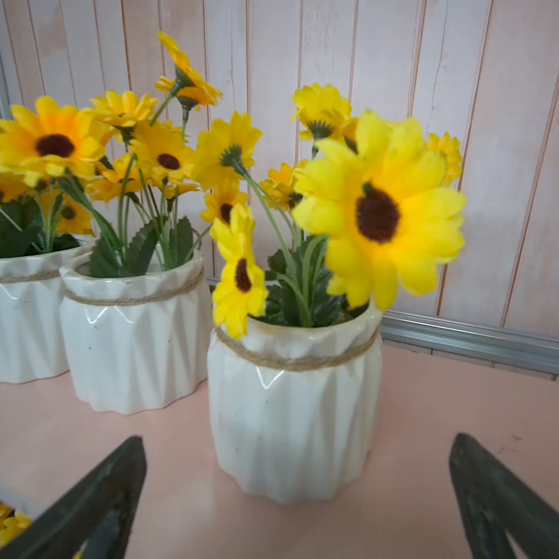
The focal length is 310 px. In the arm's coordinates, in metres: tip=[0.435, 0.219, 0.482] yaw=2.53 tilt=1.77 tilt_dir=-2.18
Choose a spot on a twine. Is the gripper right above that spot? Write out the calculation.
Twine: pixel (296, 361)
Going straight down, the gripper lands at: (302, 454)
Error right in the image ≈ -0.002 m
Error up in the image ≈ 0.034 m
Image right, in the arm's axes = (cos(yaw), sin(yaw)) = (cos(2.53), sin(2.53)) = (-0.819, 0.574)
Image up, in the arm's axes = (-sin(yaw), cos(yaw)) = (-0.574, -0.819)
Move = error right × image right + error up × image up = -0.002 × (-0.819, 0.574) + 0.034 × (-0.574, -0.819) = (-0.018, -0.029) m
Target = tip + move = (0.435, 0.219) + (-0.018, -0.029) = (0.417, 0.190) m
Distance to move = √((-0.018)² + (-0.029)²) = 0.034 m
Lined up (within 0.02 m)? 0.034 ≥ 0.02, so no
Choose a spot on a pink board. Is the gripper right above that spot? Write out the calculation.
Pink board: pixel (500, 436)
Going straight down, the gripper lands at: (302, 454)
Error right in the image ≈ 0.127 m
Error up in the image ≈ 0.089 m
Image right, in the arm's axes = (cos(yaw), sin(yaw)) = (cos(2.53), sin(2.53)) = (-0.819, 0.574)
Image up, in the arm's axes = (-sin(yaw), cos(yaw)) = (-0.574, -0.819)
Move = error right × image right + error up × image up = 0.127 × (-0.819, 0.574) + 0.089 × (-0.574, -0.819) = (-0.155, 0.000) m
Target = tip + move = (0.435, 0.219) + (-0.155, 0.000) = (0.280, 0.219) m
Distance to move = √((-0.155)² + 0.000²) = 0.155 m
Lined up (within 0.02 m)? 0.155 ≥ 0.02, so no
